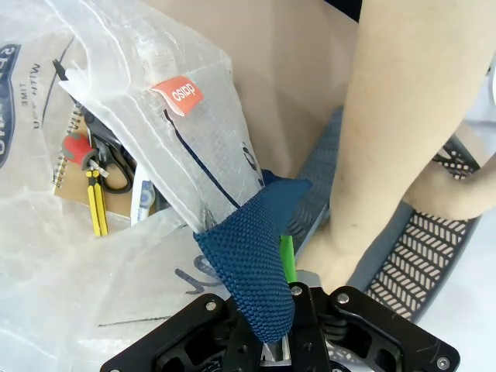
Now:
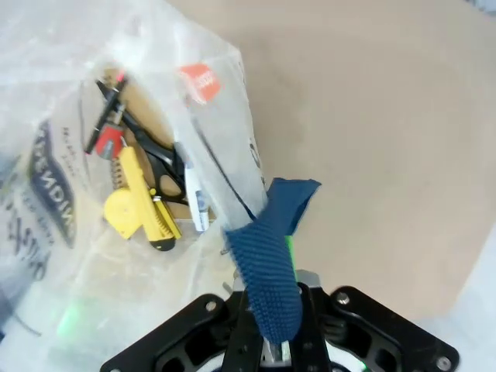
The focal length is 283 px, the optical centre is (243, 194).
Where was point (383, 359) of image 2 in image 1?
on the gripper
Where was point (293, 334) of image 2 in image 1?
on the gripper
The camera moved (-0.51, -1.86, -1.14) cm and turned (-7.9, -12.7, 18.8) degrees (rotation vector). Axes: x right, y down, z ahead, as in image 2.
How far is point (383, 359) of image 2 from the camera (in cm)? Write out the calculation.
Same point in image 1: it moves with the camera, so can't triangulate
Depth by eye ≈ 8.1 cm
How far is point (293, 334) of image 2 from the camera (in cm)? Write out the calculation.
Same point in image 1: it moves with the camera, so can't triangulate
Depth by eye ≈ 8.3 cm
